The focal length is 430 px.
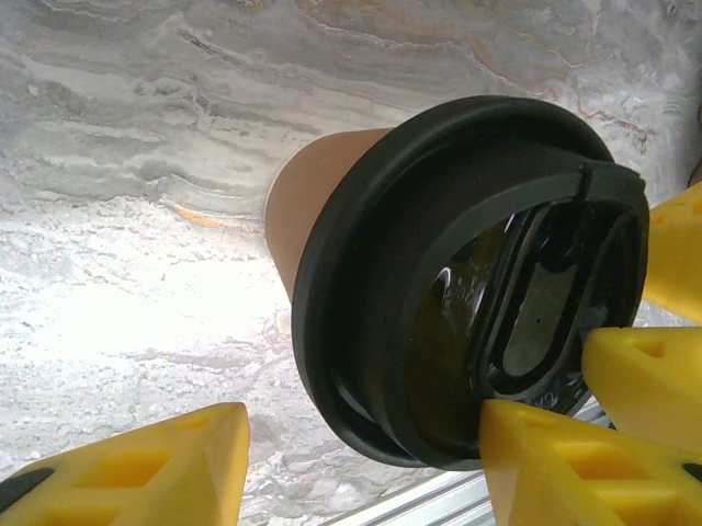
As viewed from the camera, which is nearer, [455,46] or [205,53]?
[205,53]

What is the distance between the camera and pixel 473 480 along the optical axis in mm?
282

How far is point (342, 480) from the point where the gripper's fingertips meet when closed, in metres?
0.162

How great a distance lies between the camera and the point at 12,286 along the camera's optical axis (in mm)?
137

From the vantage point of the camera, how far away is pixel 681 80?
23.7 centimetres

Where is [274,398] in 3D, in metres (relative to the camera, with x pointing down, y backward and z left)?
(0.061, -0.195, 0.037)

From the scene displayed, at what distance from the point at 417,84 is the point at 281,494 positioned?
20.4 cm

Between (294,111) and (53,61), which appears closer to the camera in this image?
(53,61)

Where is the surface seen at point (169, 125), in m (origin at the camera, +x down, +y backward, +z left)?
(-0.045, -0.140, 0.061)

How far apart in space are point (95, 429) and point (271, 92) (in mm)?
143

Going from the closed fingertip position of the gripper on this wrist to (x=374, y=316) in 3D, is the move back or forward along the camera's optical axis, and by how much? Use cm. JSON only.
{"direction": "back", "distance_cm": 1.7}

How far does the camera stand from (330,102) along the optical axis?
0.524 ft

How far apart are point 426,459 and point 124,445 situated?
2.26 inches

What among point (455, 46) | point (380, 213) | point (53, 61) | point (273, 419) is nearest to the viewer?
point (380, 213)

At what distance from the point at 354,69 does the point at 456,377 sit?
0.121 metres

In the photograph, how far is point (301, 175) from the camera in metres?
0.136

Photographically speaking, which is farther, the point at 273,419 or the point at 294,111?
the point at 273,419

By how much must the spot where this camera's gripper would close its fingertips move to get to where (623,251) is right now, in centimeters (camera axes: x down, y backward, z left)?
(-3.8, -0.1, -5.7)

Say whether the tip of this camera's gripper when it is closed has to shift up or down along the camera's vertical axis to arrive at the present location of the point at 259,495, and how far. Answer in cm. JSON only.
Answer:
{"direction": "down", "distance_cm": 8.0}

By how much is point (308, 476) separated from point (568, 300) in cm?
17.8

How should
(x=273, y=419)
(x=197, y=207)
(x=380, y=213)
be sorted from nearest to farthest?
1. (x=380, y=213)
2. (x=197, y=207)
3. (x=273, y=419)

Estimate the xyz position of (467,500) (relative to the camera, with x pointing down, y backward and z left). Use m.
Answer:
(0.160, -0.288, -0.075)

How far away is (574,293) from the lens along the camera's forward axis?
3.60 inches

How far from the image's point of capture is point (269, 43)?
14.4 cm

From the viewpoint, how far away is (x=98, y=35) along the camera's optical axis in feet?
0.408

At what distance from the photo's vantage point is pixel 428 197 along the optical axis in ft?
0.246

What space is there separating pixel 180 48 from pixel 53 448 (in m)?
0.152
